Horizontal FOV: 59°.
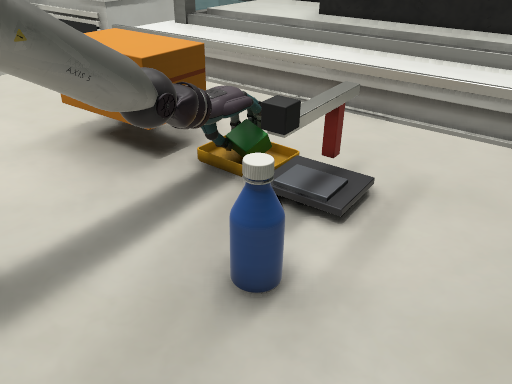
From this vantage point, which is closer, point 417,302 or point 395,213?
point 417,302

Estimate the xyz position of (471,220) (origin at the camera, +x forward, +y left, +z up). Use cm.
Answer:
(64.3, -30.5, -4.0)

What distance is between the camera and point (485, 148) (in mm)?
869

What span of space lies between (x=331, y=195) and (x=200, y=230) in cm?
18.9

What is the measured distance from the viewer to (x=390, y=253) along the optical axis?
0.572 metres

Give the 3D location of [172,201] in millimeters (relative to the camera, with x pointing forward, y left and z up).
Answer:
(676, 124, -14)

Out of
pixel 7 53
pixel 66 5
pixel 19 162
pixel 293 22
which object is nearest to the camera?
pixel 7 53

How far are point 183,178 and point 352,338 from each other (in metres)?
0.399

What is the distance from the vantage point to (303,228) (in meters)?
0.618

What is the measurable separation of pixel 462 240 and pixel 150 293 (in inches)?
15.92

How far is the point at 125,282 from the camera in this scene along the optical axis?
51.6 cm

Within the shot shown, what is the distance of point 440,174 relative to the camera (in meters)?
0.768

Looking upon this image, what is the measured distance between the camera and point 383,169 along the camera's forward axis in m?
0.782

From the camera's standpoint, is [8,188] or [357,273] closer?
[357,273]

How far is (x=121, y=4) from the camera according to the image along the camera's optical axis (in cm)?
248.6

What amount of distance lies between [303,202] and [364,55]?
0.741 meters

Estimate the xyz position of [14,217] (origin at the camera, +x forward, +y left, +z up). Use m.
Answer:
(0.631, 0.336, -0.035)

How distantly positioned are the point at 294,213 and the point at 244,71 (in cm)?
73.9

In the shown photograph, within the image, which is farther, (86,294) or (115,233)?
(115,233)

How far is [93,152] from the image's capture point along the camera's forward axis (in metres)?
0.824

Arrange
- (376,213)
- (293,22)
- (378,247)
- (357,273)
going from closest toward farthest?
(357,273), (378,247), (376,213), (293,22)

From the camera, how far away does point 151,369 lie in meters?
0.413

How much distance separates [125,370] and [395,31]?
1213 millimetres
